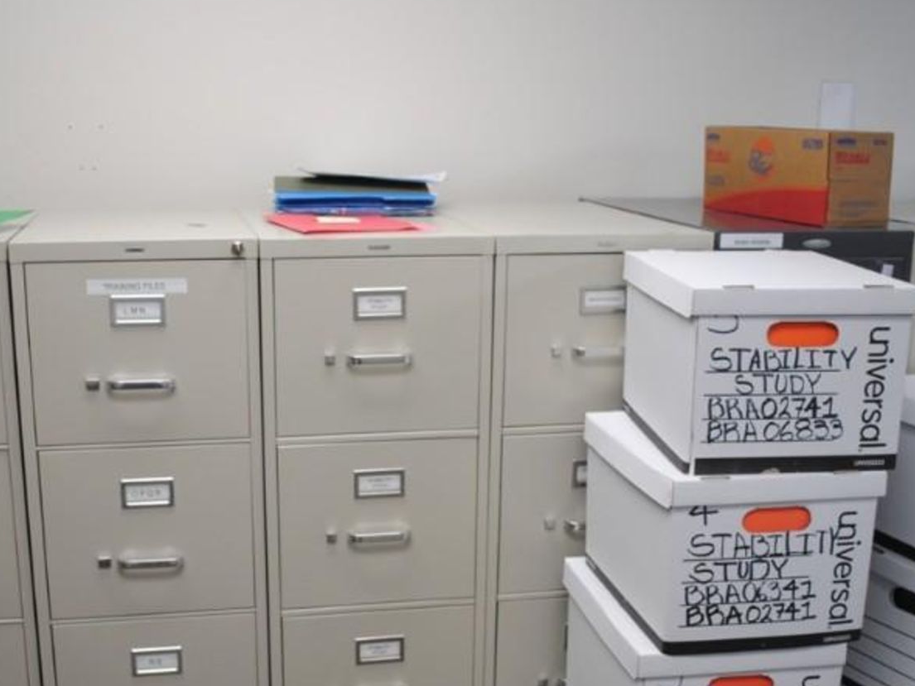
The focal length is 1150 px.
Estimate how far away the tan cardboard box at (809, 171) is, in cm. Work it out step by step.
Edges: (703, 172), (891, 182)
Actual size ≈ 35.8 cm
Size in the image = √((891 - 703)² + (182 - 172)²) = 188 px
Distance = focal length · actual size / size in the image = 1150 · 35.8 / 188 = 219.0 cm
